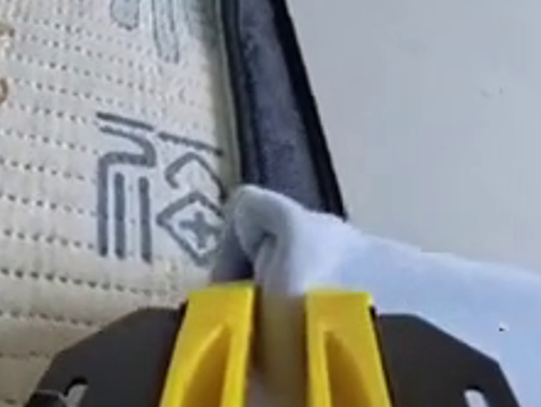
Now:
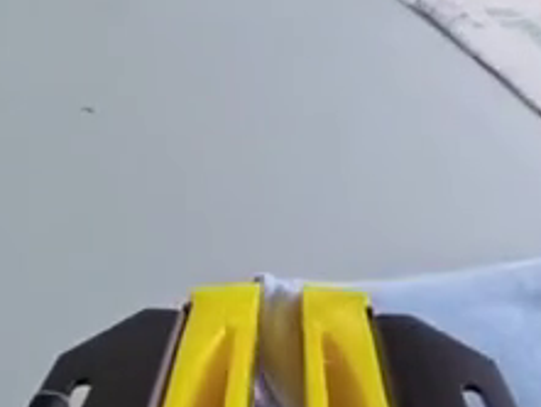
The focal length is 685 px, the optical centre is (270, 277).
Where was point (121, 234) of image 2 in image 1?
[539, 225]
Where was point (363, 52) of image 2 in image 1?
out of view
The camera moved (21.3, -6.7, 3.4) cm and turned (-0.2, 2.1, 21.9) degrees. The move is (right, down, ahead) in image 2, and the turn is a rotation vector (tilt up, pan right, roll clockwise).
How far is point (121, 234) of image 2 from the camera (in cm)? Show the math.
In image 1: (539, 225)
Lens distortion: too large to triangulate
Depth ≈ 38.1 cm
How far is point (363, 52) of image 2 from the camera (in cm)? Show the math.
In image 1: out of view, so can't triangulate
Depth ≈ 60.6 cm
